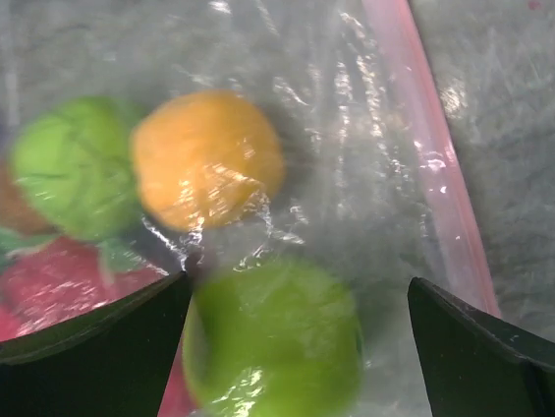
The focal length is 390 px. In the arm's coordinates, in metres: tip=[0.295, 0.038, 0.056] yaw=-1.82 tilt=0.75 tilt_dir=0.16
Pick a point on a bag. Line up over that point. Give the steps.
Bag: at (334, 128)
Going straight down, the gripper lands at: (303, 279)
Gap right in the image ≈ -0.001 m
Gap up in the image ≈ 0.062 m
Image right, in the arm's axes = (cos(yaw), sin(yaw)) = (cos(-1.82), sin(-1.82)) = (-0.247, -0.969)
Image up, in the arm's axes = (-sin(yaw), cos(yaw)) = (0.969, -0.247)
Move = gap right × image right + gap up × image up = -0.001 × (-0.247, -0.969) + 0.062 × (0.969, -0.247) = (0.060, -0.014) m
Goal = tip + move = (0.295, 0.038) + (0.060, -0.014) = (0.355, 0.024) m
Length of the move = √(0.060² + (-0.014)²) = 0.062 m
Already lined up (within 0.02 m)? 0.062 ≥ 0.02, so no
